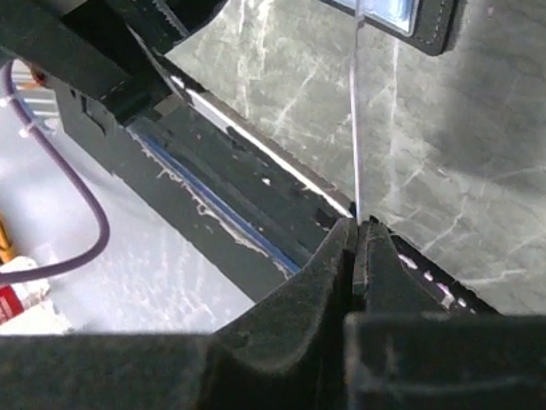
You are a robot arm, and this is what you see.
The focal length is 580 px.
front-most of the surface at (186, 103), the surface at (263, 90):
the surface at (263, 90)
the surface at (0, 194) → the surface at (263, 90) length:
558mm
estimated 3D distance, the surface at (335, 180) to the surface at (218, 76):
82mm
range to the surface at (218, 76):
291mm
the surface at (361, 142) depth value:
233mm
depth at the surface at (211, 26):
275mm
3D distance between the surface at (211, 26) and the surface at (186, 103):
61mm
